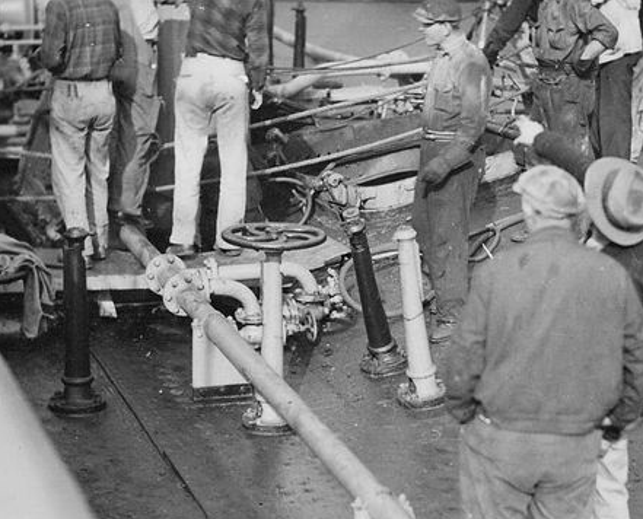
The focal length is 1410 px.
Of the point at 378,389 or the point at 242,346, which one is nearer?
the point at 242,346

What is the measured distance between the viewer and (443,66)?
328 inches

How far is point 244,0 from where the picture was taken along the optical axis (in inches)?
371

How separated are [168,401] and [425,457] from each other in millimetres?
1673

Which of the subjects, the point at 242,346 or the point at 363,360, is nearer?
the point at 242,346

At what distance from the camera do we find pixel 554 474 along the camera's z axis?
4.78m

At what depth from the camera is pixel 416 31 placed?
18.0 metres

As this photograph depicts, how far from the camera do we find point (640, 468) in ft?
23.2

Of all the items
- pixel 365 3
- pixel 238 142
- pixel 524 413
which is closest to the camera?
pixel 524 413

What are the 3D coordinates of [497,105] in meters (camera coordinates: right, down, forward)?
(1.44, -1.25, 11.45)

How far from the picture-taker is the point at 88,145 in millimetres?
9773

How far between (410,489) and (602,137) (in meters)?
4.34

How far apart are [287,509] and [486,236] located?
11.1 ft

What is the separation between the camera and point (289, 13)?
19662 mm

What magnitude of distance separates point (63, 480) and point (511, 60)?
9733 millimetres

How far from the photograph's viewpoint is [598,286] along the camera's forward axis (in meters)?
4.67

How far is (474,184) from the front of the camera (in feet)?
28.5

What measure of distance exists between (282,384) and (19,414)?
130 inches

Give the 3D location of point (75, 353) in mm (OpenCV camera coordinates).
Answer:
(-1371, 524, 7912)

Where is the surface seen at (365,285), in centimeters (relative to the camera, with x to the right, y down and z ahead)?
(25, 15, 802)

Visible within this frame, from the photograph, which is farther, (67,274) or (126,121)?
(126,121)

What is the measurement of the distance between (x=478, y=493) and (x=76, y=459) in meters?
2.99

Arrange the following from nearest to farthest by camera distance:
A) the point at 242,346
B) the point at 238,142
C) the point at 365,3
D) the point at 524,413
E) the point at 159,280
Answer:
the point at 524,413 → the point at 242,346 → the point at 159,280 → the point at 238,142 → the point at 365,3
